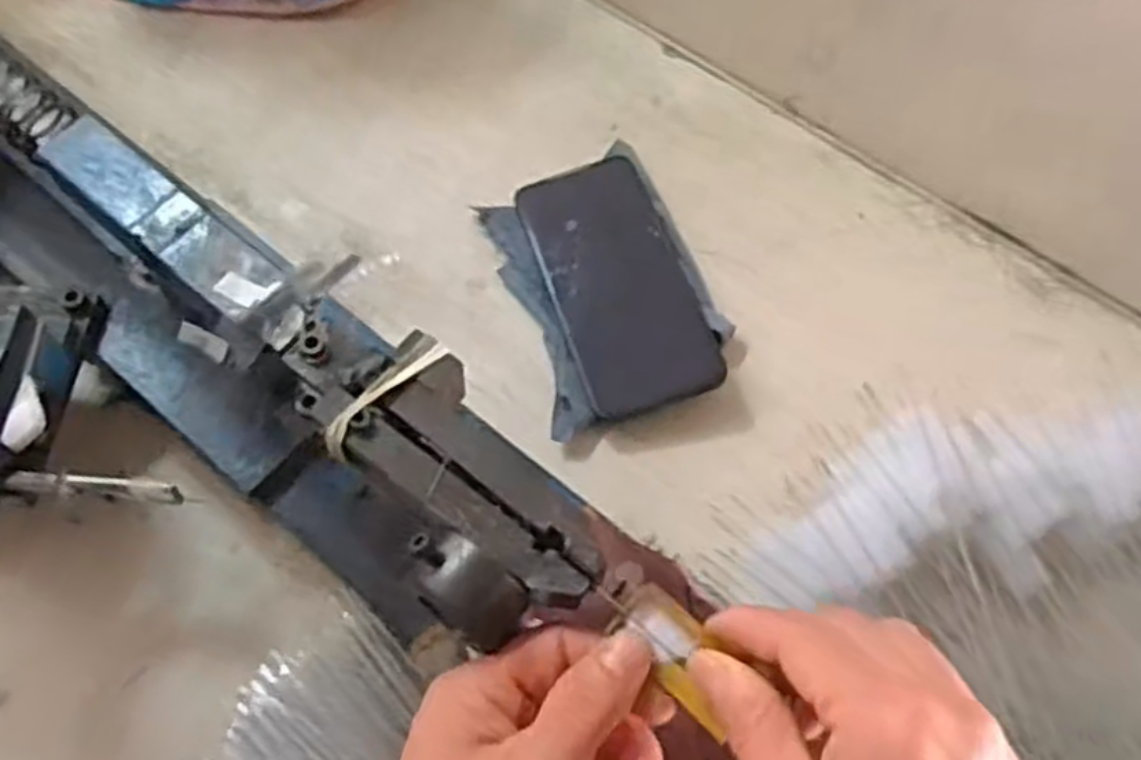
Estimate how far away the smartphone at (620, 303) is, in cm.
54.4
